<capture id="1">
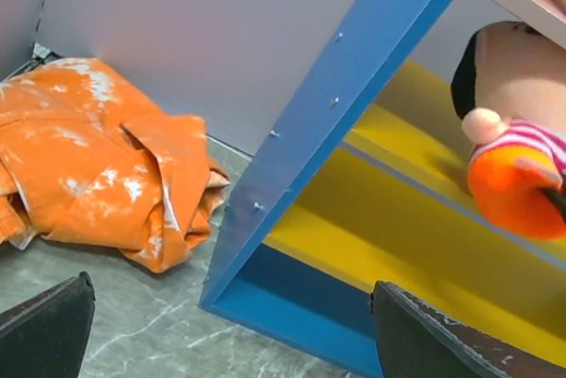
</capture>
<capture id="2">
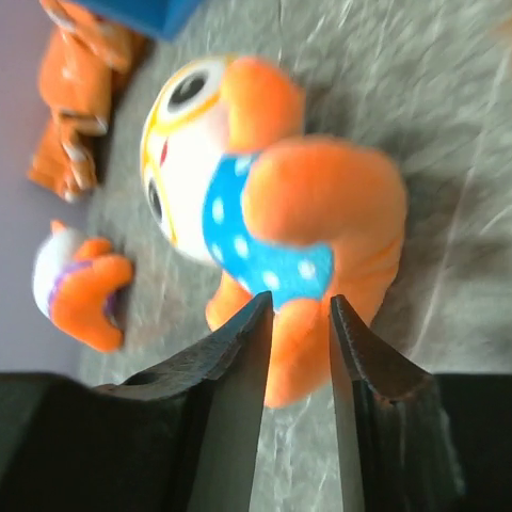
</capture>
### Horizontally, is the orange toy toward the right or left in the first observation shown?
right

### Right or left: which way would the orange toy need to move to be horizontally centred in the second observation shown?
right

